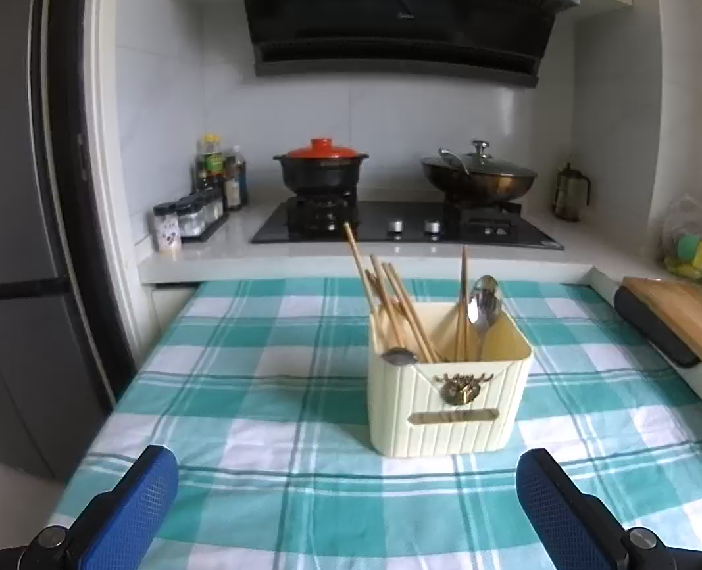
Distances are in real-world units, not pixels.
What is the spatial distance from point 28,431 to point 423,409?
1.349 metres

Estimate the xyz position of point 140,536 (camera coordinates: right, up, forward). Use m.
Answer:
(-0.050, -0.058, 0.073)

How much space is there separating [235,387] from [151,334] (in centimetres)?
48.0

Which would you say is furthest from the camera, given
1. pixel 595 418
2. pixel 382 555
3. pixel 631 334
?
pixel 631 334

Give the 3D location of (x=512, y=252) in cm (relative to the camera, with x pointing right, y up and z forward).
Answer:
(36.6, 8.0, 87.7)

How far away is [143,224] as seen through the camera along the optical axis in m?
0.856

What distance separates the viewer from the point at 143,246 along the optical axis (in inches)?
33.67

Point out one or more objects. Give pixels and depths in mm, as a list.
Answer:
- green-and-white checked tablecloth (322, 557): 296 mm
- cream ribbed utensil holder (451, 403): 377 mm

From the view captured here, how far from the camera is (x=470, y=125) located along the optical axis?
126.2cm

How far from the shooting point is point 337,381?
53.8cm

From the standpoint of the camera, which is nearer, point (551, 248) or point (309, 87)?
point (551, 248)

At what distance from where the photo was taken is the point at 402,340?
1.476ft

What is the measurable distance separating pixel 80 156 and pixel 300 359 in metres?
0.609

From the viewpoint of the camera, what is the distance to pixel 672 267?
2.663ft

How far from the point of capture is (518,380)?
37.5cm

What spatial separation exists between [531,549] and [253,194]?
1.295 m

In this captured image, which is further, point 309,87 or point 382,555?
point 309,87

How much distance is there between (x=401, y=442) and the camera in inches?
15.75
